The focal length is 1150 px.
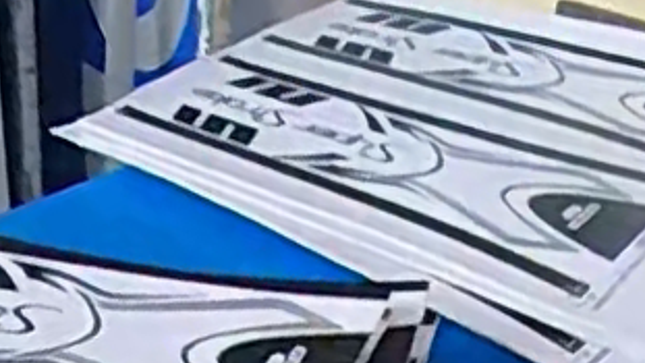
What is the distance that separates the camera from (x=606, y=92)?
1.890 feet

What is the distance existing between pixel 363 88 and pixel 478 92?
5.9 centimetres

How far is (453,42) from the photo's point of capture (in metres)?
0.637

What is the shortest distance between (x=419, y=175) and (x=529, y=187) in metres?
0.051

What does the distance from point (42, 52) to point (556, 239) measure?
171.8 cm

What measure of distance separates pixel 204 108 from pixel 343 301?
210 millimetres

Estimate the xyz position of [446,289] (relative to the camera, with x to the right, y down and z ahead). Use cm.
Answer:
(4.7, 4.0, 42.9)

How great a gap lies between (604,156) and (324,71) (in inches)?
6.33

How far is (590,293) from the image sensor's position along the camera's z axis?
43.3 cm

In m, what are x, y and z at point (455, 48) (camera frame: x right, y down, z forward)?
(0.073, -0.073, 0.631)

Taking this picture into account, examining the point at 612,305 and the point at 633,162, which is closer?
the point at 612,305

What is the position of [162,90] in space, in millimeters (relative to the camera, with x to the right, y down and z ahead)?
(-82, -47, 595)

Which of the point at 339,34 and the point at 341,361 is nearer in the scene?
the point at 341,361

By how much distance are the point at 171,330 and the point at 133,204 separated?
13.5 centimetres

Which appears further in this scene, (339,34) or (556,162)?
(339,34)

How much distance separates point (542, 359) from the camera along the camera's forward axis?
0.415m

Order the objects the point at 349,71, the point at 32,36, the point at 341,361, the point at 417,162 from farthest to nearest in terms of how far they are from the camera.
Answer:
the point at 32,36, the point at 349,71, the point at 417,162, the point at 341,361

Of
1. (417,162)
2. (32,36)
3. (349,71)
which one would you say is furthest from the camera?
(32,36)

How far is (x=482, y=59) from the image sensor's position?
0.618m

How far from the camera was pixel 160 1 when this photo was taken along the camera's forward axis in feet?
5.808

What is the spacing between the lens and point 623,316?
423 millimetres

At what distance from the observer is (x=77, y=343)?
1.340ft

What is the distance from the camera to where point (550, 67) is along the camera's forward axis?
1.992 feet
